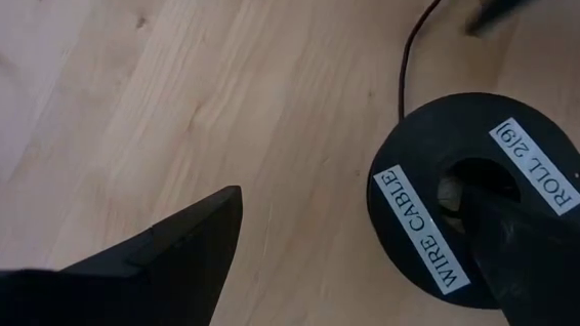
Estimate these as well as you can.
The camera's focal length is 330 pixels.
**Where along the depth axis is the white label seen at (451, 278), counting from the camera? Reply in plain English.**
About 10.0 centimetres.

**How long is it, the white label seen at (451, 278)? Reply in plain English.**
4.2 centimetres.

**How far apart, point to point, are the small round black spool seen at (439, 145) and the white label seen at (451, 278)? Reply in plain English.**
Around 4.1 centimetres.

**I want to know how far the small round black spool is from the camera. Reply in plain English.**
I'd say 10.9 centimetres.

